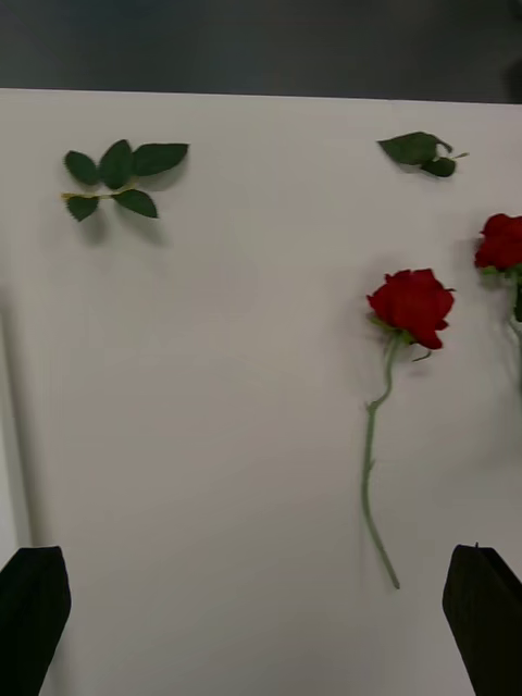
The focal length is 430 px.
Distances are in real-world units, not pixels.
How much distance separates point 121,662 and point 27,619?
1.010 feet

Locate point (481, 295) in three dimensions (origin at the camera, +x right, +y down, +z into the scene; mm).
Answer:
(275, -66, 525)

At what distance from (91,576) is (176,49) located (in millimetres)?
1639

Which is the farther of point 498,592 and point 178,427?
point 178,427

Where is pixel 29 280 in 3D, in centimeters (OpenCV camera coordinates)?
(-20.1, -6.0, 37.3)

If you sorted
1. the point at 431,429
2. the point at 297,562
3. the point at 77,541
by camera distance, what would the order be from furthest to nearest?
the point at 431,429 → the point at 297,562 → the point at 77,541

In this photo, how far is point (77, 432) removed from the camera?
1.160 feet

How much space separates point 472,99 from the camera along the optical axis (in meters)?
1.827

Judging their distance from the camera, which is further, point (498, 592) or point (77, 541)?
point (77, 541)

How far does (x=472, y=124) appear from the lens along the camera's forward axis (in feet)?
1.978

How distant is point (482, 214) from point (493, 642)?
59.0cm

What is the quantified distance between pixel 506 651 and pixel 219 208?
0.430m

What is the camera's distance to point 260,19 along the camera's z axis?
62.22 inches

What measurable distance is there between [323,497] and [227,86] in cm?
150.1

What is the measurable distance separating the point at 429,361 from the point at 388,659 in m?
0.293

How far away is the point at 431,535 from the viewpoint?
0.424m

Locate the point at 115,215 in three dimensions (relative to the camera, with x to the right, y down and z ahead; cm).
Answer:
(-13.8, -12.9, 41.2)

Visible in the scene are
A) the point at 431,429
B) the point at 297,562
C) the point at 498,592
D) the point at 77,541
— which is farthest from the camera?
the point at 431,429

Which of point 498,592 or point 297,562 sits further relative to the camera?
point 297,562

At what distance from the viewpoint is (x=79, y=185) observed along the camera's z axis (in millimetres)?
407

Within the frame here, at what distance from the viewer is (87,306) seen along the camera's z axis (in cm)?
38.2

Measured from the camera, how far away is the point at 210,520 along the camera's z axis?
0.367 metres

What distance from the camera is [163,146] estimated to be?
0.439m
